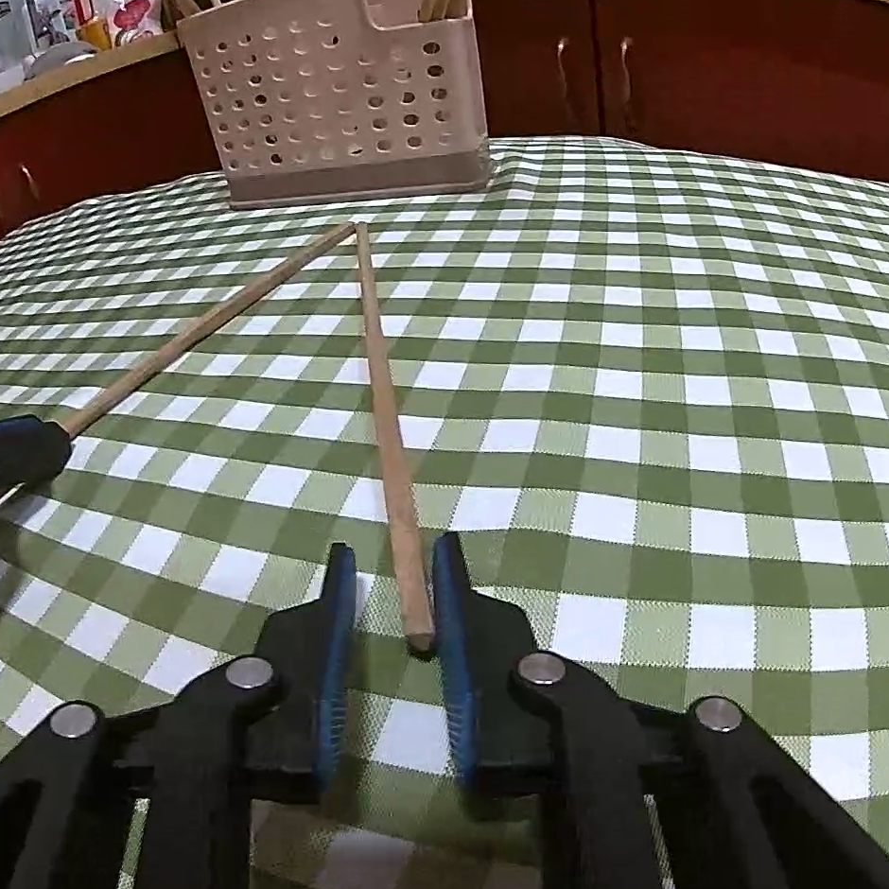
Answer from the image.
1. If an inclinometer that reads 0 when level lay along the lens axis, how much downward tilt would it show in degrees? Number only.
42
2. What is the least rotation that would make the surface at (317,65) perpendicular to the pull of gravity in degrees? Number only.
89
